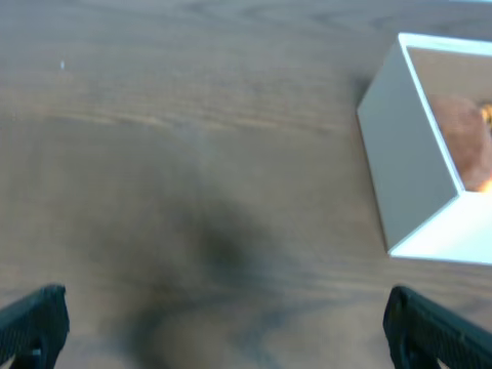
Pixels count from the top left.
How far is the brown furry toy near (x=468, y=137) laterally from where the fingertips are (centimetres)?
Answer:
From here, 20.6 cm to the right.
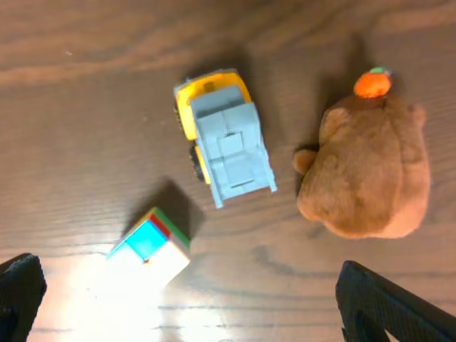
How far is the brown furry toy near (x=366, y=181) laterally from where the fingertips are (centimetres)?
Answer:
From here, 12.1 cm to the right.
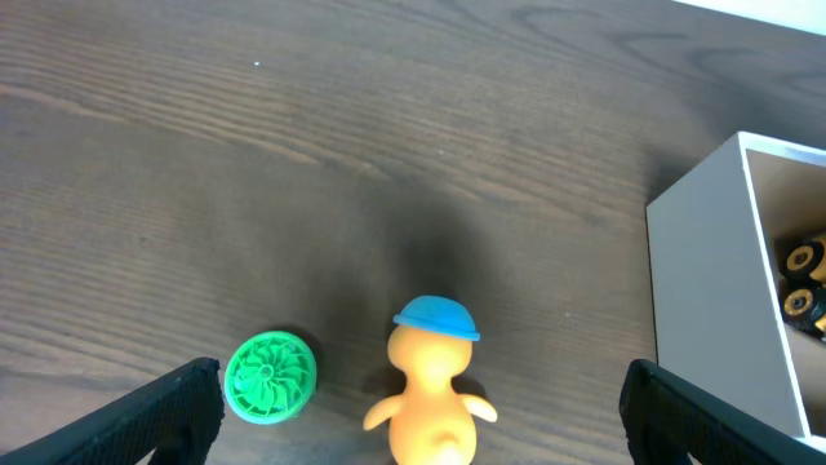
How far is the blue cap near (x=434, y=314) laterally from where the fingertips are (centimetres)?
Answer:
From here, 1.2 cm to the right.
